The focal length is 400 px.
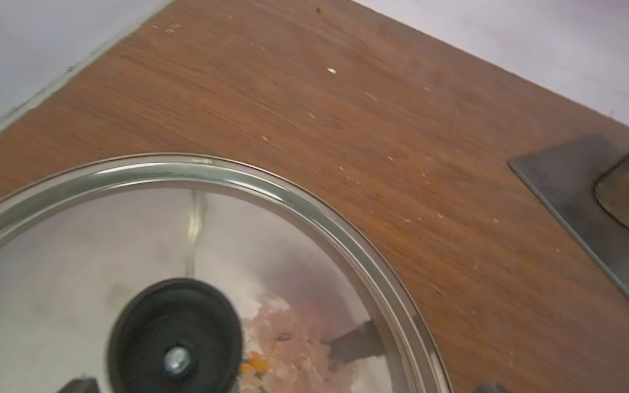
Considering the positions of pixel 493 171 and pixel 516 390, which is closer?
pixel 516 390

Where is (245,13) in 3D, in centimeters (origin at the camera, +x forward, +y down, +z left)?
(41.8, -19.2, 7.8)

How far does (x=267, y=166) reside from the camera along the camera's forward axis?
30.2cm

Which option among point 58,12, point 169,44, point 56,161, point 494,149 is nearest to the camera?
point 56,161

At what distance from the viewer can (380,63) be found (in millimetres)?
432

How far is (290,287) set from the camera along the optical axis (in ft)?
0.803

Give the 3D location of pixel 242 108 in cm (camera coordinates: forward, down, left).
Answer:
(33.2, -7.2, 6.3)

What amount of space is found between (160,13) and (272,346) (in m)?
0.322

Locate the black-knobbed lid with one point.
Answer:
(22, 301)

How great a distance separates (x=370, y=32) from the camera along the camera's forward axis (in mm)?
465

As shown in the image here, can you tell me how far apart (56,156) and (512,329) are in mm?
325

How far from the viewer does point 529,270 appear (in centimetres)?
32.2

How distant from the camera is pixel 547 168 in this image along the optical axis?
1.302 ft

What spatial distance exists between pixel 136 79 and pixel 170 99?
36 mm

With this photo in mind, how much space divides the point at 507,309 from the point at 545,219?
0.106 metres

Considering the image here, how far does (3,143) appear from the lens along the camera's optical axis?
24.8cm

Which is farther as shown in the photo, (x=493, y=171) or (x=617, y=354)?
(x=493, y=171)

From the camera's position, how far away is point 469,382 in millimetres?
252
